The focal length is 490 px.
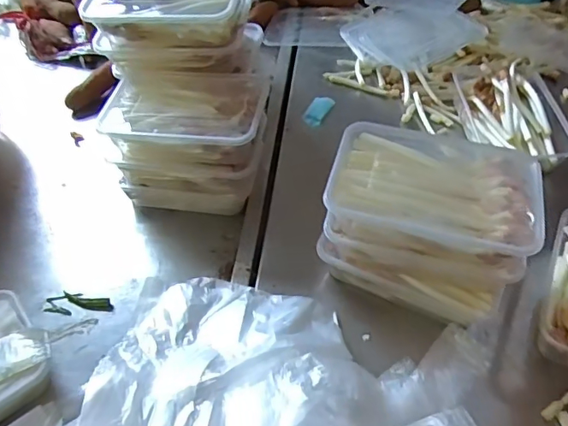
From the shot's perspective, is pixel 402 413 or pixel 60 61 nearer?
pixel 402 413

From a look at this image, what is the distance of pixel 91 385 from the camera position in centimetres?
38.2

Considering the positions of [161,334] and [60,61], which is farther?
[60,61]

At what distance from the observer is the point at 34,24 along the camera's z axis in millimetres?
854

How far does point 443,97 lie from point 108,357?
54.8 cm

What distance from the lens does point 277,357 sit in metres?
0.413

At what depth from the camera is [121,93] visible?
1.807 ft

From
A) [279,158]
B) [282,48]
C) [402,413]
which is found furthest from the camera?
[282,48]

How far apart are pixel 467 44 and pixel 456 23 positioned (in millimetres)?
43

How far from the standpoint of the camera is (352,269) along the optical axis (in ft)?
1.541

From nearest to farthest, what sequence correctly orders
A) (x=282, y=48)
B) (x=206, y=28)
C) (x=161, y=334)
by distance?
(x=161, y=334), (x=206, y=28), (x=282, y=48)

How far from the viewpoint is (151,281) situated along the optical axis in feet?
1.653

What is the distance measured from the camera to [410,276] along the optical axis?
0.461 meters

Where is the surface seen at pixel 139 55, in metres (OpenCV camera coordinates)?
(-0.162, -0.177, 0.547)

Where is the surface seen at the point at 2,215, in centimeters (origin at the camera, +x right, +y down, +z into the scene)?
(-41.0, 0.4, 70.7)

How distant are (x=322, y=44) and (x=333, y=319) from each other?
505 millimetres

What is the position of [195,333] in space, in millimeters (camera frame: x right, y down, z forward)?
(-83, 112, 457)

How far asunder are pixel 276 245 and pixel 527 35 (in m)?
0.527

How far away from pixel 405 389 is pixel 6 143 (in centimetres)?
65.9

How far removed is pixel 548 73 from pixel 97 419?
2.453 feet

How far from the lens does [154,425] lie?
14.65 inches

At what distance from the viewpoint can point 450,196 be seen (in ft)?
1.353
